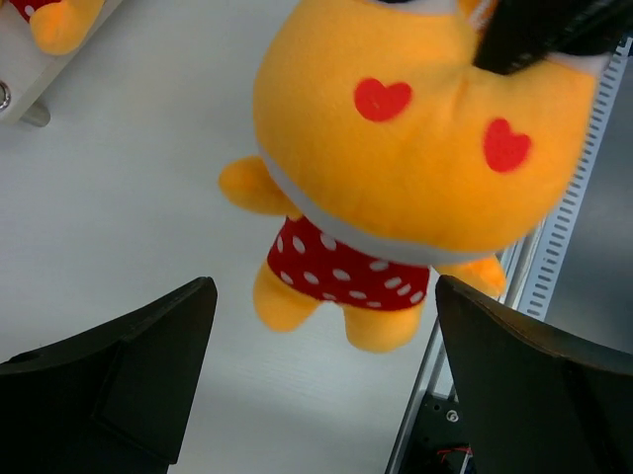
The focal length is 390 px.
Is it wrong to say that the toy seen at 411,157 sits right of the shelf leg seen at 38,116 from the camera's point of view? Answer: No.
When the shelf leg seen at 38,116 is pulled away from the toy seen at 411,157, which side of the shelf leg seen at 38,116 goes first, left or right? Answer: Left.
